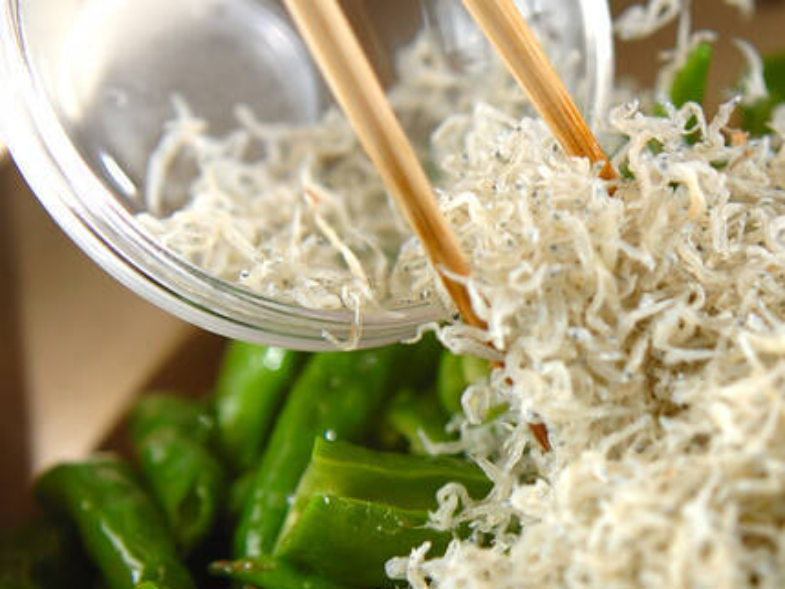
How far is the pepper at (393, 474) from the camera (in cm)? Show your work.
Edge pixels: (300, 480), (490, 483)
Physical size ≈ 3.4 cm
Size in pixels = √((490 - 300)² + (483 - 480)²) = 190 px
Focal length ≈ 3770 px
Depth = focal length × physical size / size in pixels = 3770 × 3.4 / 190 = 67.5 cm
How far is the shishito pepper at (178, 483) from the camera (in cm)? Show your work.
Edge pixels: (143, 396), (208, 538)
Physical size ≈ 2.9 cm
Size in pixels = √((208 - 143)² + (538 - 396)²) = 156 px
Depth = focal length × physical size / size in pixels = 3770 × 2.9 / 156 = 70.1 cm
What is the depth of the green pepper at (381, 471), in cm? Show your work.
Edge pixels: (298, 483), (491, 483)
Physical size ≈ 3.5 cm
Size in pixels = 491 - 298 = 193 px
Depth = focal length × physical size / size in pixels = 3770 × 3.5 / 193 = 68.4 cm
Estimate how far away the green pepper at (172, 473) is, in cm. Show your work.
Edge pixels: (145, 396), (208, 537)
Physical size ≈ 2.8 cm
Size in pixels = √((208 - 145)² + (537 - 396)²) = 154 px
Depth = focal length × physical size / size in pixels = 3770 × 2.8 / 154 = 68.5 cm
